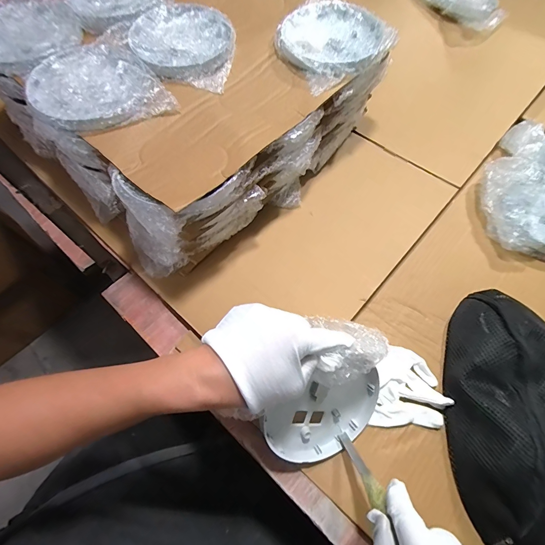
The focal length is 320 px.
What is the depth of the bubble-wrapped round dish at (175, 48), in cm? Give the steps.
Edge pixels: (128, 42), (235, 42)
True span ≈ 14.5 cm
Span in pixels = 235 - 128 = 107 px
Depth = focal length × true span / span in pixels = 320 × 14.5 / 107 = 43.4 cm
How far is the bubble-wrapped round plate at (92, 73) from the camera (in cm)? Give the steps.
Edge pixels: (38, 117), (147, 67)
True span ≈ 14.6 cm
Span in pixels = √((147 - 38)² + (117 - 67)²) = 120 px
Depth = focal length × true span / span in pixels = 320 × 14.6 / 120 = 38.9 cm
